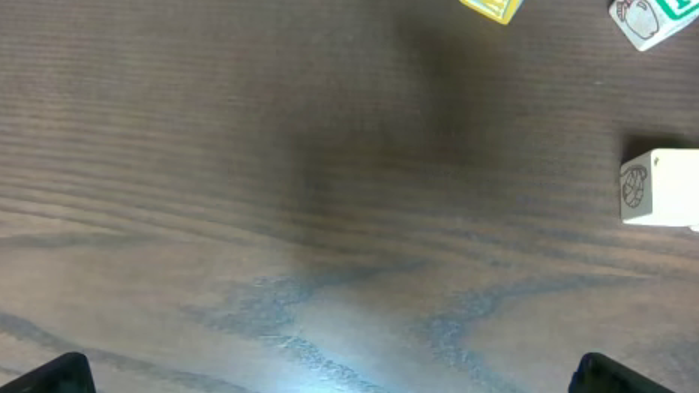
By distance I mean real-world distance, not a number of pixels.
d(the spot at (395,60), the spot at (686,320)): 19.0 cm.
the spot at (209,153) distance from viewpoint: 26.4 cm.
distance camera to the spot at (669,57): 25.5 cm.
